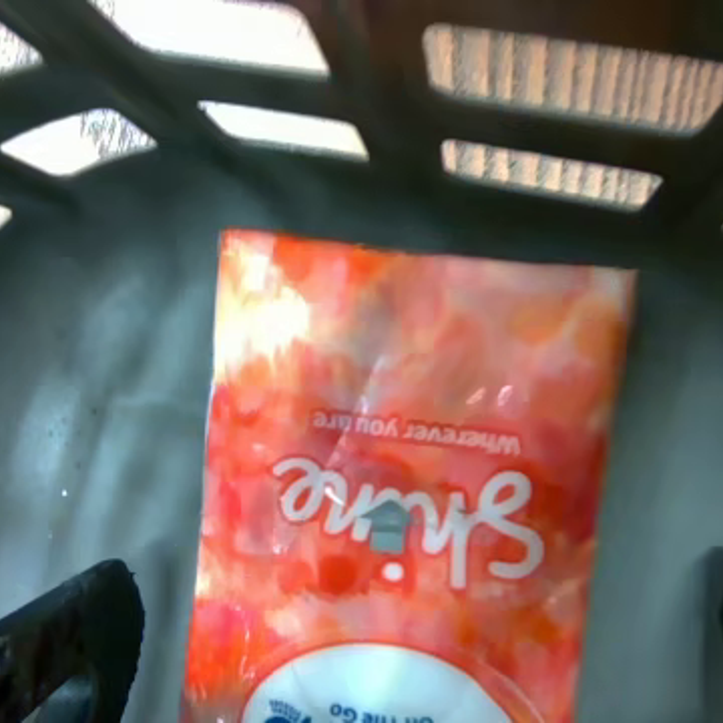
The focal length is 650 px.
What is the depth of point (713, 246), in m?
0.090
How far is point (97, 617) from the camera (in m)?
0.083
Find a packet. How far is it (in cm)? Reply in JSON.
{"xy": [418, 370], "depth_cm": 7.6}
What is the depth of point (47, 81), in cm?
7.3
